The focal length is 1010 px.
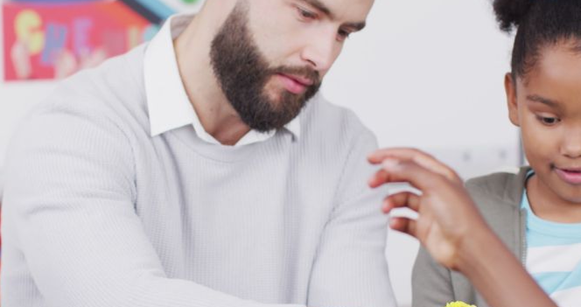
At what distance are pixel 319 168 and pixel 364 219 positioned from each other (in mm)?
134

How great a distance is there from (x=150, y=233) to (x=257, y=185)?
0.81 ft

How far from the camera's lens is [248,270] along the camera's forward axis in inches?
74.0

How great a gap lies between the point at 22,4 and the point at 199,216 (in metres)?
2.17

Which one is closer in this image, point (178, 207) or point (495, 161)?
point (178, 207)

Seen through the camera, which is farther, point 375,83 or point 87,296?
point 375,83

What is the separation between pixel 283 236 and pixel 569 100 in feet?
1.94

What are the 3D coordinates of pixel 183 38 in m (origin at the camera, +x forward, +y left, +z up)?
(2.04, 0.22, 0.23)

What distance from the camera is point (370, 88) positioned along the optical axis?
399 cm

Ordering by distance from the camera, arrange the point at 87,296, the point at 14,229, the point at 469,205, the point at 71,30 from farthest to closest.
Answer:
the point at 71,30 → the point at 14,229 → the point at 87,296 → the point at 469,205

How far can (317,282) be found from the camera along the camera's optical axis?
1925 millimetres

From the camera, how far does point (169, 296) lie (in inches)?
55.9

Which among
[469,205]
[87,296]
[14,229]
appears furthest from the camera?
[14,229]

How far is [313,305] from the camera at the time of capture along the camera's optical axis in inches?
76.1

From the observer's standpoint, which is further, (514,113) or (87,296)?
(514,113)

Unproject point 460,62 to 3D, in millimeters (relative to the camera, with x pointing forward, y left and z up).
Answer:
(4027, -666, 356)

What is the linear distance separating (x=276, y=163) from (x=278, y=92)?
15 cm

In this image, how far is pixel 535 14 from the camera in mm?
2047

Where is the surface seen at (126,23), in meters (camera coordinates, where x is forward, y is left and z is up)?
(3.84, 0.62, 0.50)

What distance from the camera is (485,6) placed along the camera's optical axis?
13.1 ft

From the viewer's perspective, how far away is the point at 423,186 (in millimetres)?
1150

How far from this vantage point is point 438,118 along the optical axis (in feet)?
13.2

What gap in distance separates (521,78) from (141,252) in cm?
91
